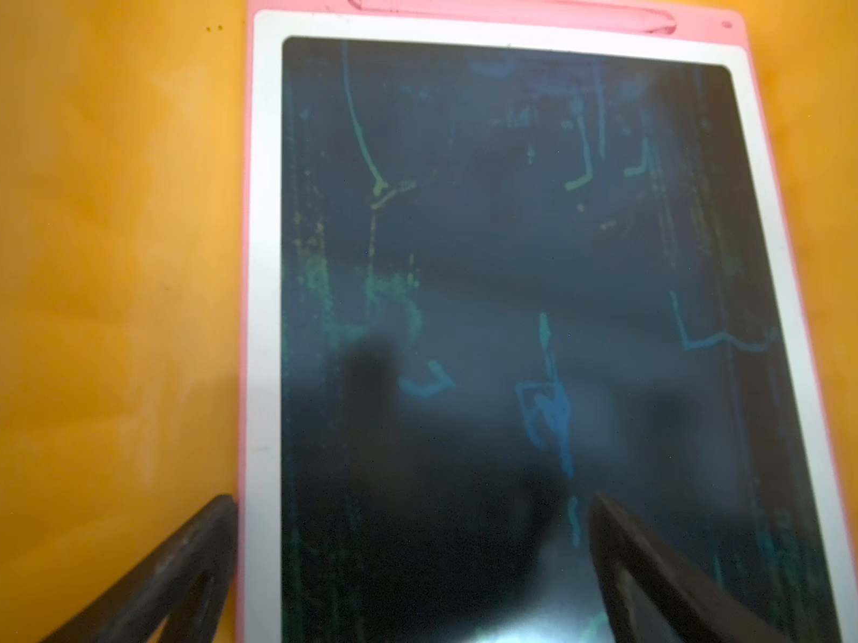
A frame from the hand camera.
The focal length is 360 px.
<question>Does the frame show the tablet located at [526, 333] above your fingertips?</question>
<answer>Yes.</answer>
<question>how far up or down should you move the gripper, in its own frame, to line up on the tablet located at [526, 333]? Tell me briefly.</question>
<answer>It's 1.3 inches up.</answer>
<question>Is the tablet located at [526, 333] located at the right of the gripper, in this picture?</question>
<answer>Yes</answer>
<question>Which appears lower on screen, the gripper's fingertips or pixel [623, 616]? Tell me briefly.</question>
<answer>Pixel [623, 616] is lower in the picture.</answer>
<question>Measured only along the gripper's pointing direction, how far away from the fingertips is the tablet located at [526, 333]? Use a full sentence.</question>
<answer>The approach depth from the fingertips to the tablet located at [526, 333] is about 1.3 inches.</answer>
